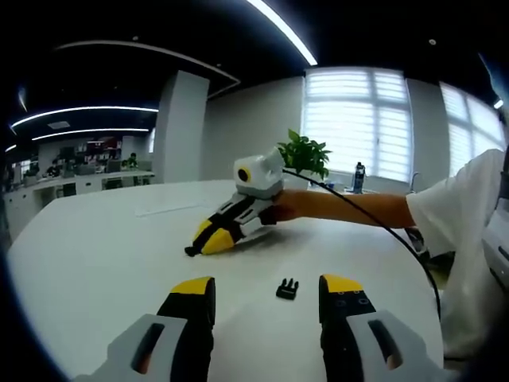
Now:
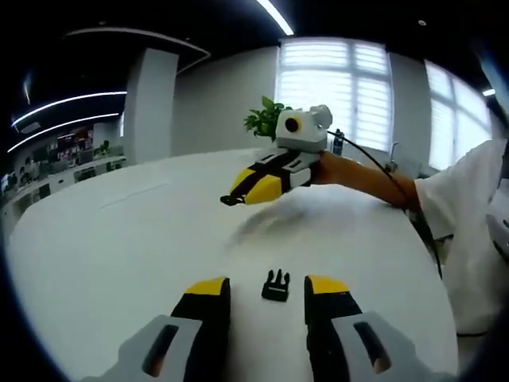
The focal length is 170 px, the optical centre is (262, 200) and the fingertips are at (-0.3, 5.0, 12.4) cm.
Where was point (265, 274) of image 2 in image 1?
[280, 281]
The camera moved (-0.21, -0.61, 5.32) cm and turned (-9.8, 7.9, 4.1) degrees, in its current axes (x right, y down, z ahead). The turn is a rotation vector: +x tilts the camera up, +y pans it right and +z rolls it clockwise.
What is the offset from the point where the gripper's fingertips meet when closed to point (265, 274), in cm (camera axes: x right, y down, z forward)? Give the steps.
Same point in image 1: (280, 281)
Lens distortion: too large to triangulate
Depth by eye ≈ 14.4 cm
Right of the camera ≈ 0.3 cm
Down from the camera ≈ 6.7 cm
From the fingertips = (right, down, depth) − fingertips = (0.3, 6.7, 14.4) − (-0.3, 5.0, 12.4) = (0.6, 1.7, 2.0) cm
Would closing now pinch that exact spot? no
